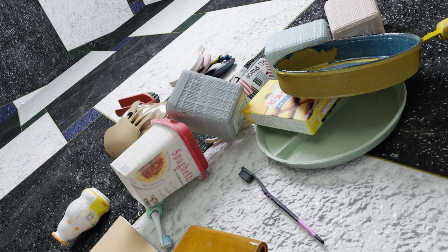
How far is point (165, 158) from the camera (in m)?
0.48
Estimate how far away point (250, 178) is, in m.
0.42
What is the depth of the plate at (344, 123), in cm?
50.1
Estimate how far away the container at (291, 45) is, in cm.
61.8
